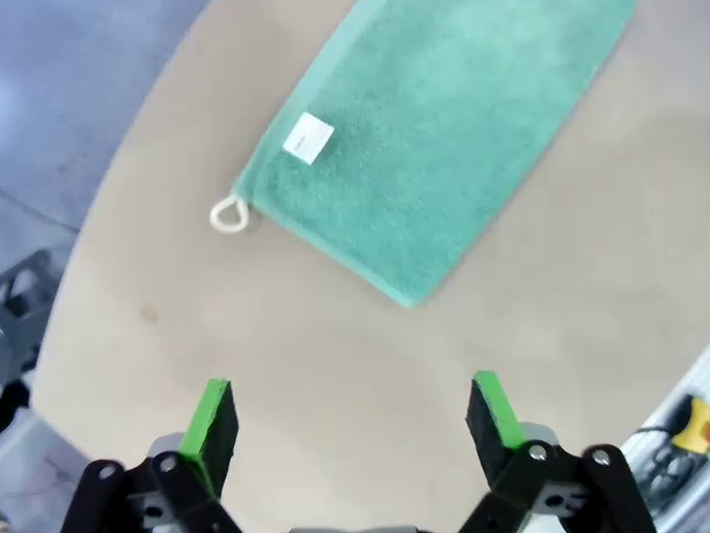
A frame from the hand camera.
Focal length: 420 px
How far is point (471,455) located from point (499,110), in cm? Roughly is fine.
33cm
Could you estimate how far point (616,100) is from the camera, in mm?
287mm
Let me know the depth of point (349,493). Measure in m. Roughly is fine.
0.41m
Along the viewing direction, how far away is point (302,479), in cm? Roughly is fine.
41cm
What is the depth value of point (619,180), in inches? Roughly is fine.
12in
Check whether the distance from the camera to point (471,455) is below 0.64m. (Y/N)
Y
